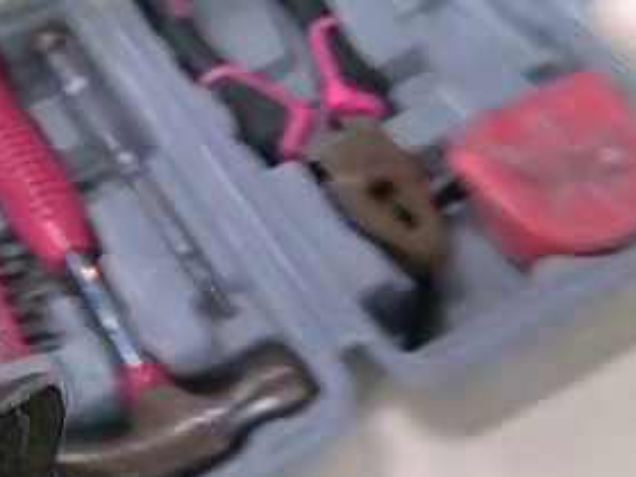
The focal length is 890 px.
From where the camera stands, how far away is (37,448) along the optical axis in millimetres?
93

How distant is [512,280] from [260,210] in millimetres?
75

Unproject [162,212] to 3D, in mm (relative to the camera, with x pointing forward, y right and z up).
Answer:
(266, -47, 8)

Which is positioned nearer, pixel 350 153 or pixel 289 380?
pixel 289 380

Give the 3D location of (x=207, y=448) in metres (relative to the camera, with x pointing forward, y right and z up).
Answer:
(0.215, -0.028, -0.052)

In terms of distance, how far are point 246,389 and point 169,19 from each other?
14.8 centimetres

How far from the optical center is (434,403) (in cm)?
23.4

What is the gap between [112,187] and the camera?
10.81 inches

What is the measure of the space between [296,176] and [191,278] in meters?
0.045

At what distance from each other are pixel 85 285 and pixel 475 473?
120 mm

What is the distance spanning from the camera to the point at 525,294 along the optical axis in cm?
23.9

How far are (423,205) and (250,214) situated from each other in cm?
5.0

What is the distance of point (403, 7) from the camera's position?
1.036ft

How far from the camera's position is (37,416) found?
94 millimetres

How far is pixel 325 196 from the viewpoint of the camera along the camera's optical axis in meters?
0.264

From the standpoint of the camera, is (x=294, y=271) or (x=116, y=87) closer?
(x=294, y=271)

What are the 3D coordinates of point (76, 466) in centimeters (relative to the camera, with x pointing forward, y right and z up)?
(21.5, -6.1, -5.7)

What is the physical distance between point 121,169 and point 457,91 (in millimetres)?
108

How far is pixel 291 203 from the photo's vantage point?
0.862ft

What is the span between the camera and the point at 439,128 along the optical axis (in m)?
0.277
